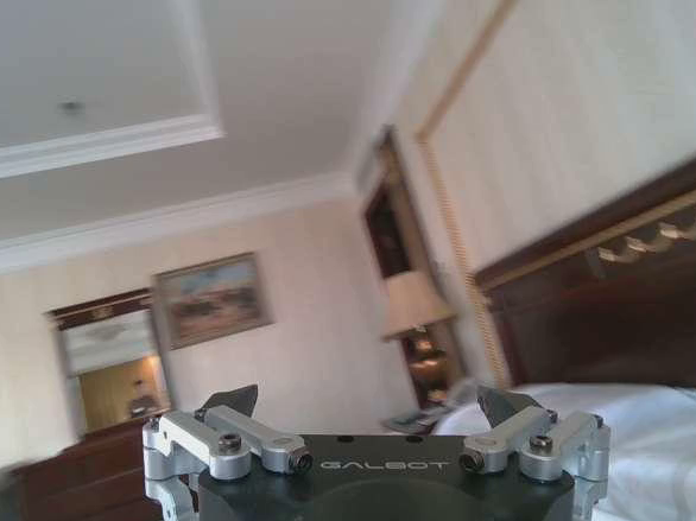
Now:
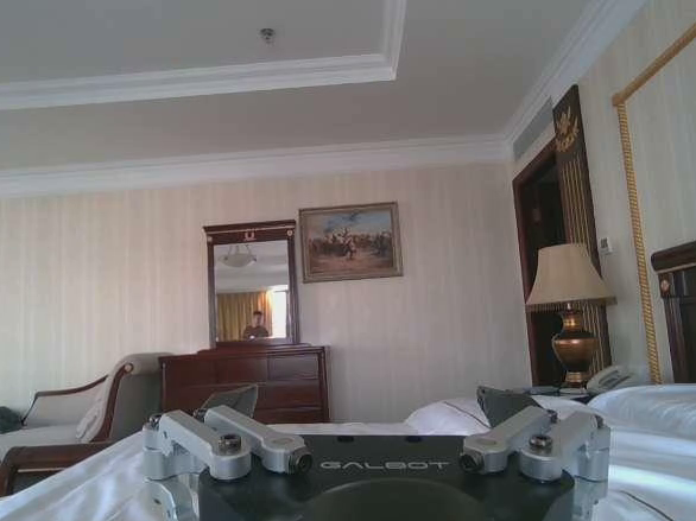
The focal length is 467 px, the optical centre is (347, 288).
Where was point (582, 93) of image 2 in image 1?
[394, 131]
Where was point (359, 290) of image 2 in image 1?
[231, 346]
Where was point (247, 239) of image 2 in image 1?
[101, 316]
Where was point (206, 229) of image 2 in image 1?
[52, 314]
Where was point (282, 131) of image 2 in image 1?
[117, 199]
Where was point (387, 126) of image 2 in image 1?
[229, 179]
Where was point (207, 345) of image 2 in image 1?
[70, 442]
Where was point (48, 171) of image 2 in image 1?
out of view
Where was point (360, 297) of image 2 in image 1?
[234, 353]
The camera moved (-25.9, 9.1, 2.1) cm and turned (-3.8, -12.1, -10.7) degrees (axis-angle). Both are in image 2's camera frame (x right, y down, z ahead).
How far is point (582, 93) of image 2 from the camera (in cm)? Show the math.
Same point in image 1: (394, 131)
Lens distortion: small
Corrected for the turn = (394, 131) rotated by (3.8, 12.1, 10.7) degrees = (534, 109)
Parallax in x = 534 - 582 = -48 px
Pixels from centre = 534 - 347 = 187 px
Depth = (focal length * move right - pixels from centre * move ahead) / parallax = (467 * (-25.9) - 187 * 2.1) / (-48) = (-12095.3 - 392.7) / (-48) = -12488 / (-48) = 260.2 cm
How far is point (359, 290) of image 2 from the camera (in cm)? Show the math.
Same point in image 1: (231, 346)
Lens distortion: small
Corrected for the turn = (231, 346) rotated by (3.8, 12.1, 10.7) degrees = (326, 301)
Parallax in x = 326 - 359 = -33 px
Pixels from centre = 326 - 347 = -21 px
Depth = (focal length * move right - pixels from centre * move ahead) / parallax = (467 * (-25.9) - (-21) * 2.1) / (-33) = (-12095.3 - (-44.1)) / (-33) = -12051.2 / (-33) = 365.2 cm
